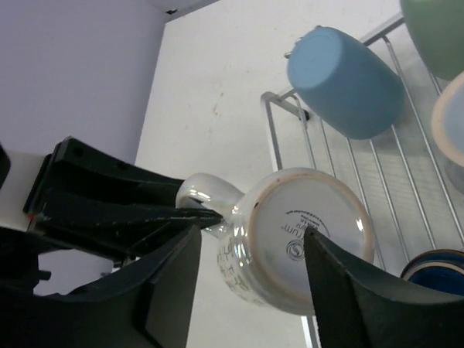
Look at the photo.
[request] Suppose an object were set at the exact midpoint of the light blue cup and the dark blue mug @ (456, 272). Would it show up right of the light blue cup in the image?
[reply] Yes.
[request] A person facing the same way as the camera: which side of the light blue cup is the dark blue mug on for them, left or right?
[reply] Right.
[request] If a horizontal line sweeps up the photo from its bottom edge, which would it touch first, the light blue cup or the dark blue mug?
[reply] The dark blue mug.
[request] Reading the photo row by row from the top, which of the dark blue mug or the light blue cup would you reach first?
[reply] The light blue cup.
